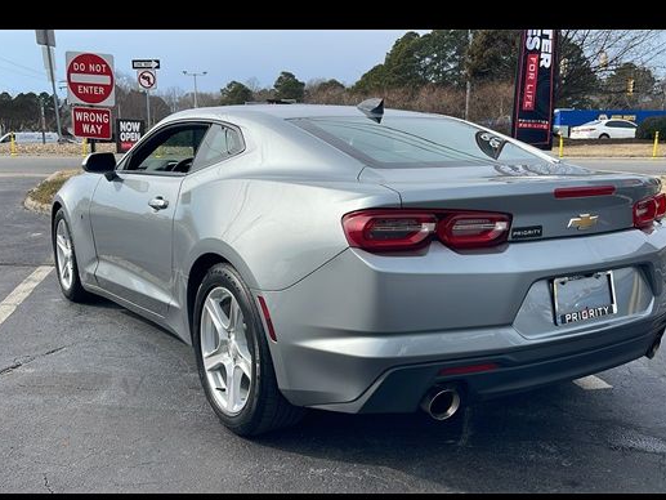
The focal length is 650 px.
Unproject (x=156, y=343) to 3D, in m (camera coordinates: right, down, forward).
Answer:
(-1.18, 0.63, 4.39)

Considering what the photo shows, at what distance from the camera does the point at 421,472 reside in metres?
2.76

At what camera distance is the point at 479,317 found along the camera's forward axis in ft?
7.89

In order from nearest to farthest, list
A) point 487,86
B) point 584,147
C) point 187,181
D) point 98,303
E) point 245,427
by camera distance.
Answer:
point 245,427 < point 187,181 < point 98,303 < point 584,147 < point 487,86

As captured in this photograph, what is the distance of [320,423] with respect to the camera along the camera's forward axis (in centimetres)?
322

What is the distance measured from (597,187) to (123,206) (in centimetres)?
280

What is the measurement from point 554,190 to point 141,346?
2.92 meters

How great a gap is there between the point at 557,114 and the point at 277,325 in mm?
44721

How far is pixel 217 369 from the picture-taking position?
322 cm

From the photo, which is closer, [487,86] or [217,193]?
[217,193]

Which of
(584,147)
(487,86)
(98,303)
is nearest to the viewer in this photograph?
(98,303)

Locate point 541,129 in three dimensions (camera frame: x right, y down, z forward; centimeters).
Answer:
(388, -224, 1190)

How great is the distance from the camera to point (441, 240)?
2429mm

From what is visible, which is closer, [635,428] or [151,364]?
[635,428]

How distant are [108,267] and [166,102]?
54504mm

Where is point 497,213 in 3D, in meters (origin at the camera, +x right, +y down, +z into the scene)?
(0.64, -0.14, 2.49)

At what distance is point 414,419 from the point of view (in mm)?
3283

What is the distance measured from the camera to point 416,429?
10.4ft

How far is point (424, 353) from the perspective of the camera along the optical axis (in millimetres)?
2363

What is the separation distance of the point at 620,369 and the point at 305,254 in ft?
8.15

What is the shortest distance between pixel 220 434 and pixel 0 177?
49.4 ft

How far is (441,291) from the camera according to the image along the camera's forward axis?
2360 mm

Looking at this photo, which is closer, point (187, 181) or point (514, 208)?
point (514, 208)
